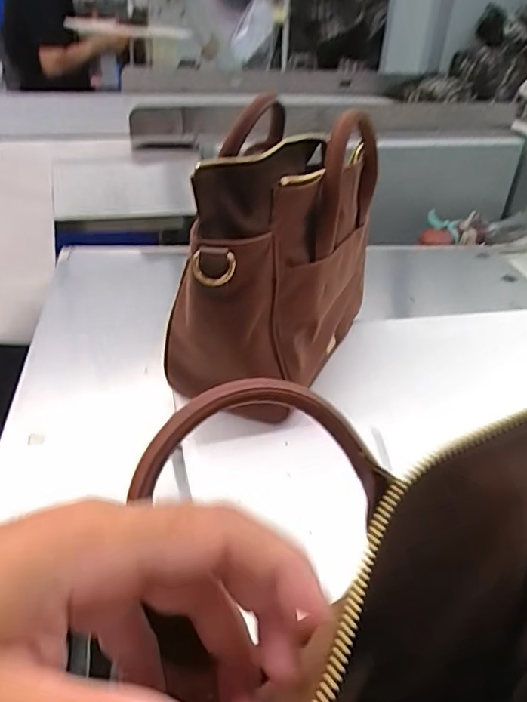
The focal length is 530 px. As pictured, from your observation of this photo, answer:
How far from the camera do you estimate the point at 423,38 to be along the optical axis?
156.6cm

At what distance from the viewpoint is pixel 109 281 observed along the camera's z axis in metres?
0.850

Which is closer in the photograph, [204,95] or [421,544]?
[421,544]

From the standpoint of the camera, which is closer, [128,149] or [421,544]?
[421,544]

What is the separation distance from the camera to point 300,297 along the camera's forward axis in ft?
1.443

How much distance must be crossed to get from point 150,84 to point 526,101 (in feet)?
2.972

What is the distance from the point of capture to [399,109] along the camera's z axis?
109.7 centimetres

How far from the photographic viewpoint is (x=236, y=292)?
1.281 feet

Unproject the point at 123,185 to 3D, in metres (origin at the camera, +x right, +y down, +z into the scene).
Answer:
(-0.262, -0.310, 1.000)

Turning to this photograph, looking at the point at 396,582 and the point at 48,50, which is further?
the point at 48,50

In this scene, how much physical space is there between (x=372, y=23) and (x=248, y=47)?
0.484 meters

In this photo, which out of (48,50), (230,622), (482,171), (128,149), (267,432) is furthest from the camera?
(48,50)

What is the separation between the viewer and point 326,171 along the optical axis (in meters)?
0.422

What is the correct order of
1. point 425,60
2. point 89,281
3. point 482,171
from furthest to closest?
point 425,60 → point 482,171 → point 89,281

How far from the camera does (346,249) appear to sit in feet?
1.621

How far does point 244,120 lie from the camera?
0.423 meters

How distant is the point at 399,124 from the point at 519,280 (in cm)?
53.1

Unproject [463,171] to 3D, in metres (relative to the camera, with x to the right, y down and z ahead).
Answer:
(0.421, -0.378, 1.127)

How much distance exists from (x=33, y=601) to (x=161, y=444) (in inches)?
3.13

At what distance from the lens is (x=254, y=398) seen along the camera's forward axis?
0.224 m

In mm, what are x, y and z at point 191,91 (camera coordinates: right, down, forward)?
(-177, -635, 1309)

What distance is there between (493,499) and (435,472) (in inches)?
1.09

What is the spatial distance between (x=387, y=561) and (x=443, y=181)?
1.081 meters
